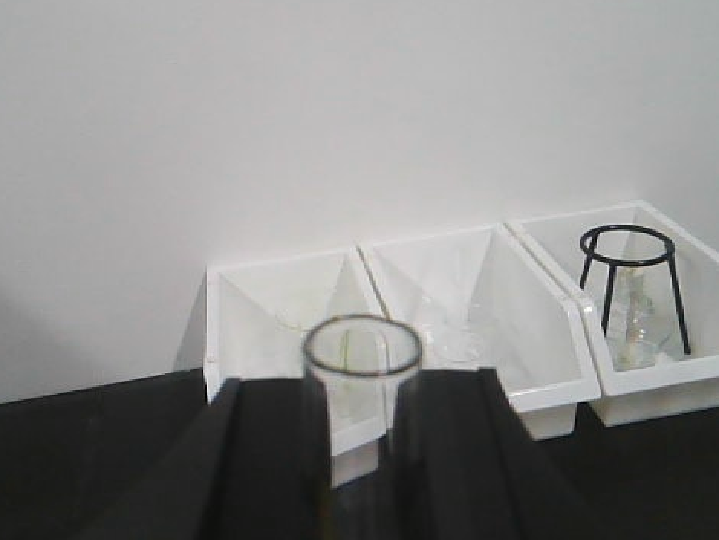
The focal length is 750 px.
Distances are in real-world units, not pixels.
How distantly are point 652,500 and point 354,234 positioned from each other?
1.195ft

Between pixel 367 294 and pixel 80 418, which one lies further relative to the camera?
pixel 80 418

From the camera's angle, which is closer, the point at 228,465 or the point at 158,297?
the point at 228,465

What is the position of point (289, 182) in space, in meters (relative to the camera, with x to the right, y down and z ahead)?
(-0.068, -0.086, 0.738)

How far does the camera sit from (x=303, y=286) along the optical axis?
2.543ft

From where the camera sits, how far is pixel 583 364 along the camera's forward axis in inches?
24.72

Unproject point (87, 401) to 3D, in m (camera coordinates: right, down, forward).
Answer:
(-0.274, 0.133, 0.771)

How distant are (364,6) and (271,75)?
0.105 metres

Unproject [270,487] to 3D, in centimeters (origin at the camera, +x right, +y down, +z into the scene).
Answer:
(-1.1, 2.6, 9.0)

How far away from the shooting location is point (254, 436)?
3.91 inches

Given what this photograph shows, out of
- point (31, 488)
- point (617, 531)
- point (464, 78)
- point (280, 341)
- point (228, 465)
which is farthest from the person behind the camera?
point (280, 341)

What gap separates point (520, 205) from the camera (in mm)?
799

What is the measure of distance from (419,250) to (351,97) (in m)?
0.177

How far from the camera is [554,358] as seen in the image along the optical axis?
2.193 ft

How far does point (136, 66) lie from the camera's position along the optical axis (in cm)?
66.3

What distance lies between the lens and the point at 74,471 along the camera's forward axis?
0.680m

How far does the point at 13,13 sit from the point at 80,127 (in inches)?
4.24

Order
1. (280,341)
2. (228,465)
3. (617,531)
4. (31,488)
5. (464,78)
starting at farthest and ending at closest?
(280,341) > (464,78) > (31,488) > (617,531) > (228,465)

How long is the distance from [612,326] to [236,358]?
0.353 metres

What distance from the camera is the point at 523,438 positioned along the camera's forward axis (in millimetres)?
98

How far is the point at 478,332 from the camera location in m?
0.798

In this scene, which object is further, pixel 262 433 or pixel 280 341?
pixel 280 341

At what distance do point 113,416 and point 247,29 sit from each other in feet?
1.284
